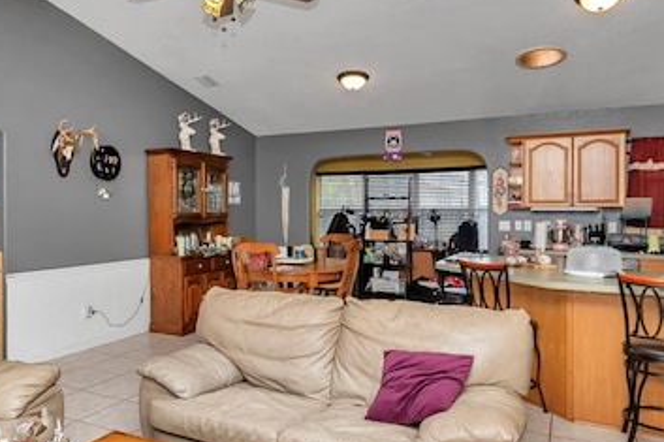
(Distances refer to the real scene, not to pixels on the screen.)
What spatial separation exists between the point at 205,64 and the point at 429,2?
8.21 ft

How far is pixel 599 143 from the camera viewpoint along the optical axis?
254 inches

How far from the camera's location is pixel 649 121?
640 cm

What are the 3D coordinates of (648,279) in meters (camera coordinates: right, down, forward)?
(1.67, 0.31, 3.28)

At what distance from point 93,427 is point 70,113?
301 cm

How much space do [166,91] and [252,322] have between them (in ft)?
13.1

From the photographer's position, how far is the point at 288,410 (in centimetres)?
262

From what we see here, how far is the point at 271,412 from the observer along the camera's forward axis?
2561 millimetres

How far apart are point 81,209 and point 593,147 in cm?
552

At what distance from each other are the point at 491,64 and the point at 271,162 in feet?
11.6

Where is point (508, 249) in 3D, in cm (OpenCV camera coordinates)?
(154, 25, 525)

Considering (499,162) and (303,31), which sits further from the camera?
(499,162)

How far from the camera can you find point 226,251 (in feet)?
21.0

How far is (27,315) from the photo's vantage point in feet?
14.5

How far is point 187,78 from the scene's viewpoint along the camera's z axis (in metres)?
6.10

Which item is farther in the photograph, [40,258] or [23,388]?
[40,258]

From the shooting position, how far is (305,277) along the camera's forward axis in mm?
4752

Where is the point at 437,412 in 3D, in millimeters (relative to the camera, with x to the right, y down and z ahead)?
(426, 818, 2444)

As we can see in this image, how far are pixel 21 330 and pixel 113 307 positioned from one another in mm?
1084

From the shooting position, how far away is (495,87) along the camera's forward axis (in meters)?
6.15

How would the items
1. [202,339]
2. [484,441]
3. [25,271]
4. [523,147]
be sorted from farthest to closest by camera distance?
[523,147] → [25,271] → [202,339] → [484,441]

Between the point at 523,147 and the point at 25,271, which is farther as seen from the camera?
the point at 523,147

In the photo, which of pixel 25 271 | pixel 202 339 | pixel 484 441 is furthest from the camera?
pixel 25 271
